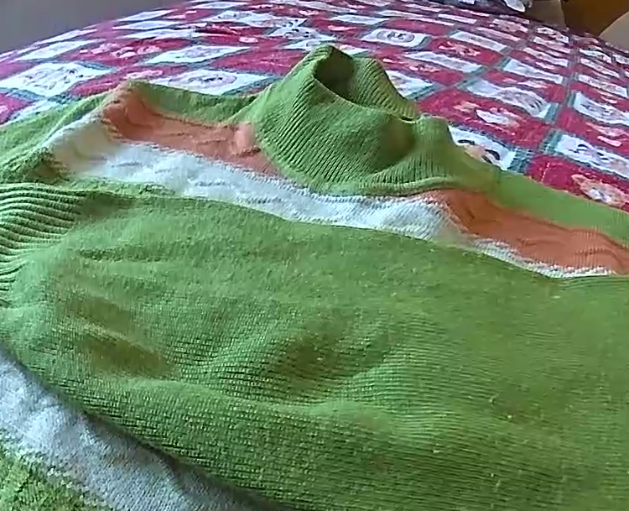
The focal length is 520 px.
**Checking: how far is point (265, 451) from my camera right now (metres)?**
about 0.109 m

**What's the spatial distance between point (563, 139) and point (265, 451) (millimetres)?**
about 335 mm

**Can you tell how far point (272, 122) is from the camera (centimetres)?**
about 25.6 cm

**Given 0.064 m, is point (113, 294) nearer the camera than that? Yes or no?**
no

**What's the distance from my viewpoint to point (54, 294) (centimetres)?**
about 14.8 cm

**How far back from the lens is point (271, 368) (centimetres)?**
about 13.2 cm

